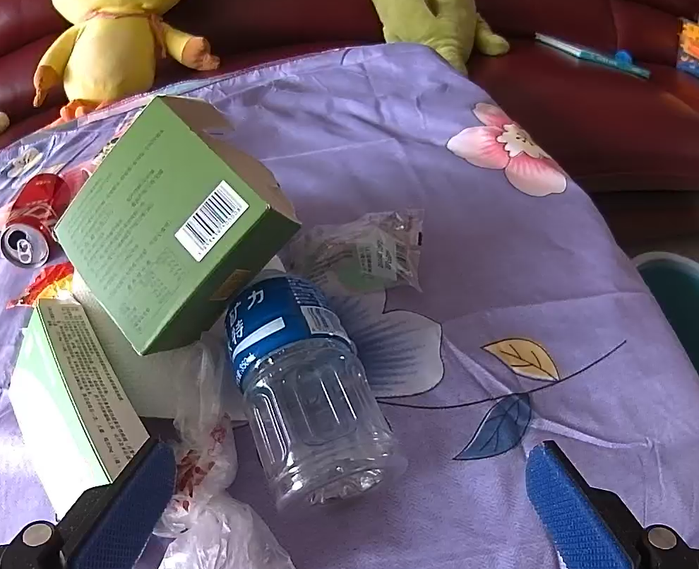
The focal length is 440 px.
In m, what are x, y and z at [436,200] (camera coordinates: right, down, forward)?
(0.076, -0.074, 0.371)

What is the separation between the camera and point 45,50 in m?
0.79

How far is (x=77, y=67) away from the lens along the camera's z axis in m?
0.66

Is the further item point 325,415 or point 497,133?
point 497,133

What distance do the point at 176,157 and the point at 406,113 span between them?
0.34m

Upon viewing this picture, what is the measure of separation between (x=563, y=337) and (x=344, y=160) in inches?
10.38

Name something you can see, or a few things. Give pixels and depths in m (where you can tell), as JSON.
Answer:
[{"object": "green carton", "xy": [171, 220], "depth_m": 0.188}, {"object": "dark red sofa", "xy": [608, 79], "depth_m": 0.811}, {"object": "empty clear water bottle", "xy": [312, 390]}, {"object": "purple flowered cloth", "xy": [503, 291], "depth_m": 0.298}, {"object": "clear wrapper", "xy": [368, 252]}, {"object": "yellow chick plush", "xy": [114, 1], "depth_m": 0.635}]

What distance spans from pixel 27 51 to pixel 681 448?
1415mm

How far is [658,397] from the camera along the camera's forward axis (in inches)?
9.13

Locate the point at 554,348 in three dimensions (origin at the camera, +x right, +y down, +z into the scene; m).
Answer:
(0.137, 0.040, 0.264)

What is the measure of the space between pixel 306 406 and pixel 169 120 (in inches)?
6.02

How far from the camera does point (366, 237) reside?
283 mm

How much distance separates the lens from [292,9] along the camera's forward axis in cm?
88.3

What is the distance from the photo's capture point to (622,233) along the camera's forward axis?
2.740 ft

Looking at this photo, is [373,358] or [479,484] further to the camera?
[373,358]

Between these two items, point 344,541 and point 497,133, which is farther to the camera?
point 497,133

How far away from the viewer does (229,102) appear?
0.50 meters

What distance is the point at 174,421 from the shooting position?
8.20 inches
